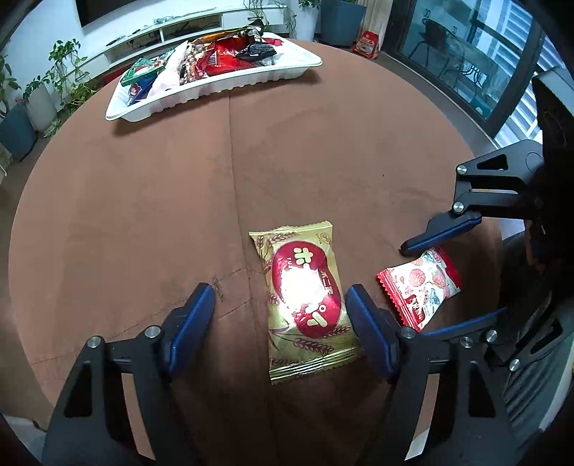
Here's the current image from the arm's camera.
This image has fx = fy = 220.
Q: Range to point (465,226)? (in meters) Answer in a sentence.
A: Its depth is about 0.099 m.
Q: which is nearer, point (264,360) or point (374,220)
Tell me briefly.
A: Point (264,360).
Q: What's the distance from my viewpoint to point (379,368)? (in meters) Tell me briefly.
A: Somewhere near 0.064 m.
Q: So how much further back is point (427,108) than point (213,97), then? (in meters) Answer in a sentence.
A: It's 0.033 m farther away.
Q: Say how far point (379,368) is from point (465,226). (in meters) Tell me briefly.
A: roughly 0.098 m
